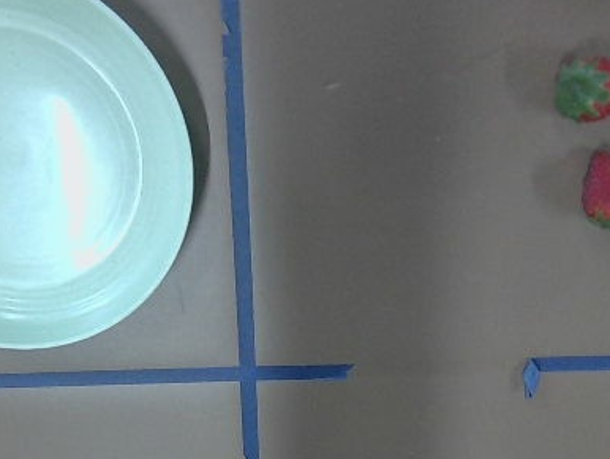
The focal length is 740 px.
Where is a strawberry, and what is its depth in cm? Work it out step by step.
Location: (590, 84)
Endpoints: (590, 59), (590, 121)
Size in pixels = 121 - 59 = 62 px
Actual size ≈ 2.9 cm
Depth = focal length * actual size / size in pixels = 740 * 2.9 / 62 = 34.6 cm
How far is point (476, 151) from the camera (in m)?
0.392
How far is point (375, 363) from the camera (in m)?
0.442
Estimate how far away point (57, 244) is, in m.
0.411
